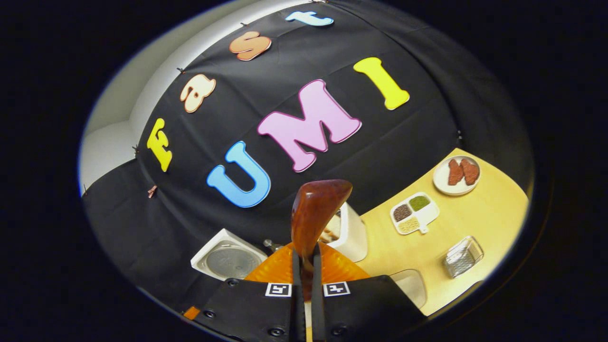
closer one? the point at [228, 211] / the point at [331, 205]
Return JSON. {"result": "point at [331, 205]"}
closer one? the point at [371, 208] / the point at [310, 249]
Return JSON. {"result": "point at [310, 249]"}
depth of the point at [366, 170]
Answer in cm. Return JSON. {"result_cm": 63.7}
